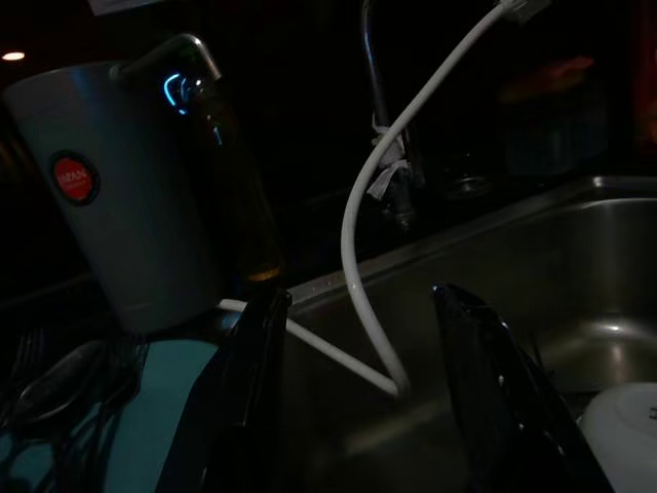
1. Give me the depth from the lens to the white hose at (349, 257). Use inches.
13 in.
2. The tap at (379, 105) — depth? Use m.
0.50 m.
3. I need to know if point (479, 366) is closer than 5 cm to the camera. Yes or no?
No.
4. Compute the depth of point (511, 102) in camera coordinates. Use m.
0.56 m.
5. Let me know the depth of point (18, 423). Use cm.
27 cm.
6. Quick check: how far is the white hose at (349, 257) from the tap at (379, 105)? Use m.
0.25 m.
